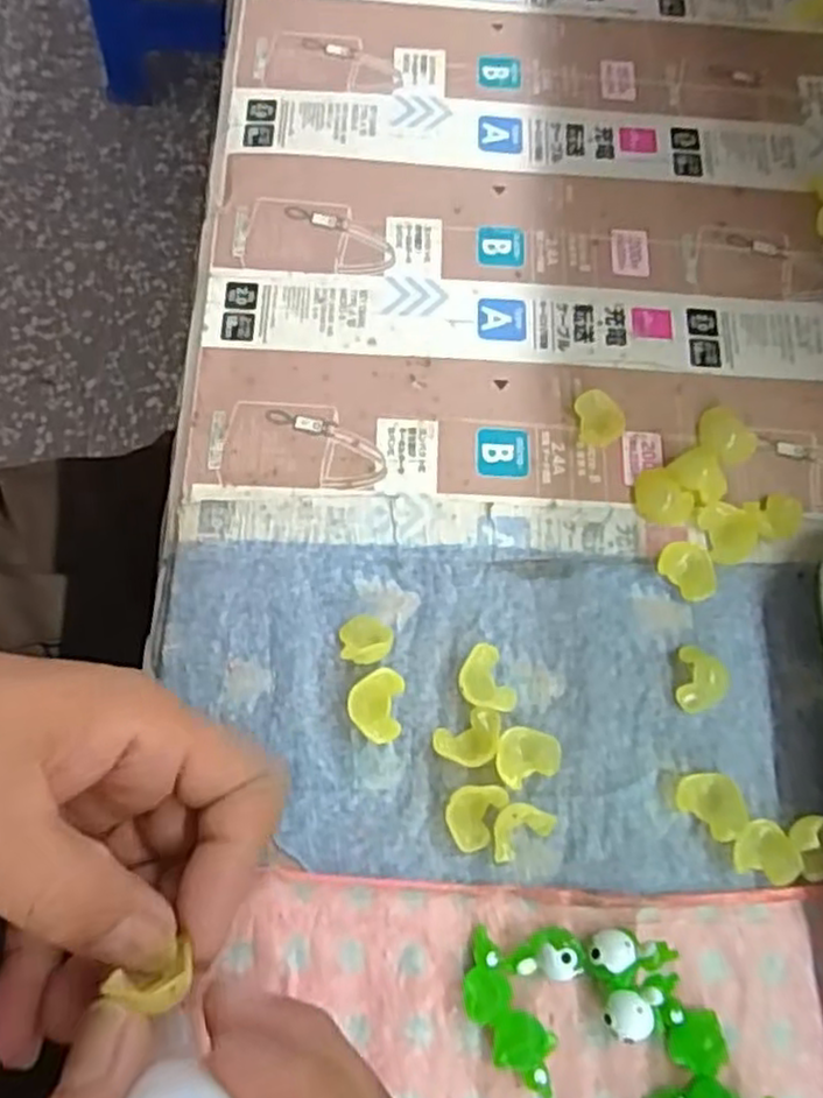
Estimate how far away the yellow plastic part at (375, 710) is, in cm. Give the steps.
Opposite edges: (380, 667), (380, 745)
Actual size ≈ 2.7 cm
Size in the image = 745 - 667 = 78 px
Focal length ≈ 820 px
Depth = focal length · actual size / size in the image = 820 · 2.7 / 78 = 28.4 cm
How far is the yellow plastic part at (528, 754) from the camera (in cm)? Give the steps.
Opposite edges: (495, 758), (561, 758)
Actual size ≈ 2.2 cm
Size in the image = 561 - 495 = 66 px
Depth = focal length · actual size / size in the image = 820 · 2.2 / 66 = 27.3 cm
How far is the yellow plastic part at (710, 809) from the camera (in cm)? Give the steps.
Opposite edges: (681, 776), (744, 830)
Actual size ≈ 2.8 cm
Size in the image = √((744 - 681)² + (830 - 776)²) = 83 px
Depth = focal length · actual size / size in the image = 820 · 2.8 / 83 = 27.7 cm
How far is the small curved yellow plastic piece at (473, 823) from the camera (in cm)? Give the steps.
Opposite edges: (473, 785), (473, 854)
Actual size ≈ 2.2 cm
Size in the image = 854 - 785 = 69 px
Depth = focal length · actual size / size in the image = 820 · 2.2 / 69 = 26.1 cm
